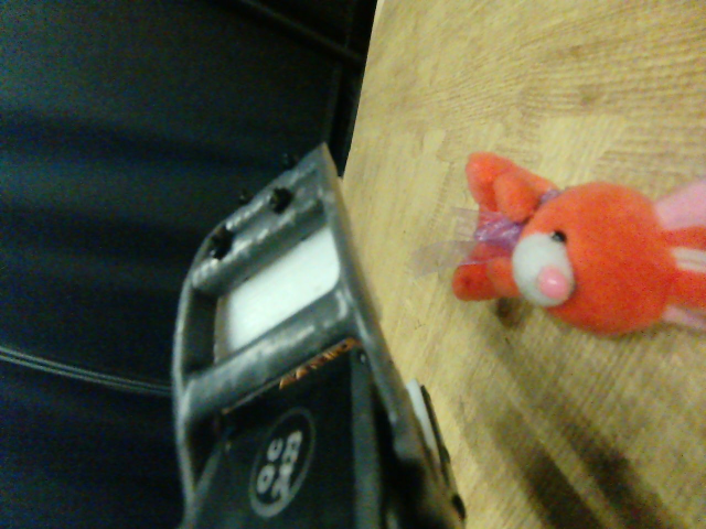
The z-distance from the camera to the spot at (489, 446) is 128 millimetres.
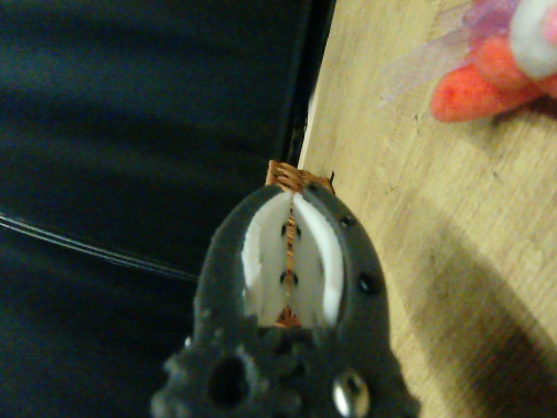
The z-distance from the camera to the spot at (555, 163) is 92 millimetres.
